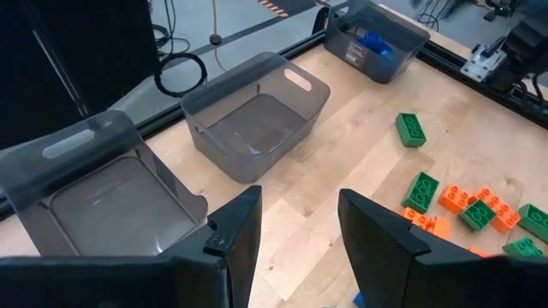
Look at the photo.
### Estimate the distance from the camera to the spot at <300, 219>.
approximately 381mm

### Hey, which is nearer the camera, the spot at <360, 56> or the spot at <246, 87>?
the spot at <246, 87>

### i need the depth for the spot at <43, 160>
approximately 320mm

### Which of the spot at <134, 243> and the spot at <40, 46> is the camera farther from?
the spot at <40, 46>

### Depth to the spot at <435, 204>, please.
approximately 429mm

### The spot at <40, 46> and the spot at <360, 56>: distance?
approximately 1222mm

